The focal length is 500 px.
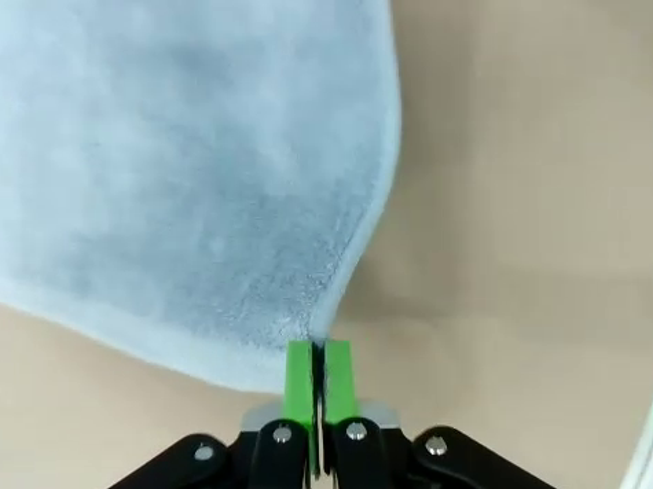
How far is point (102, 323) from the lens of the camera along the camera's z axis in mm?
243

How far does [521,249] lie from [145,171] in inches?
7.13

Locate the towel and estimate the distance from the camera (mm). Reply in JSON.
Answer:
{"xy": [157, 135], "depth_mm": 217}

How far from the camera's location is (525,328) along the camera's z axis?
0.762ft

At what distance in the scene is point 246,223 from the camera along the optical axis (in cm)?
21.9

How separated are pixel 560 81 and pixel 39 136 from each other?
0.852ft

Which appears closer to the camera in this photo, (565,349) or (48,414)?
(565,349)

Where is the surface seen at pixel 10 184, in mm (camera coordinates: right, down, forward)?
(-175, -33, 236)

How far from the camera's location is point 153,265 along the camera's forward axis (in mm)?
231

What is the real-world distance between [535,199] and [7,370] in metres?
0.344

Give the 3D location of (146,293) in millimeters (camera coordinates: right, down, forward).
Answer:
(-89, 24, 234)

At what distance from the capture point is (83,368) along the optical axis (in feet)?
0.910

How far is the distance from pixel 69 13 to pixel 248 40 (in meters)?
0.101

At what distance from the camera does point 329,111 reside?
203mm

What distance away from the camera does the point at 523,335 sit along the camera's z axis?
0.233 m

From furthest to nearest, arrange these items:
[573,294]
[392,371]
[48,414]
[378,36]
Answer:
[48,414] → [392,371] → [573,294] → [378,36]

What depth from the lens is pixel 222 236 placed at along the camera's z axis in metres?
0.222

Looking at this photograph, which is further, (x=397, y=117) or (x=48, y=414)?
(x=48, y=414)
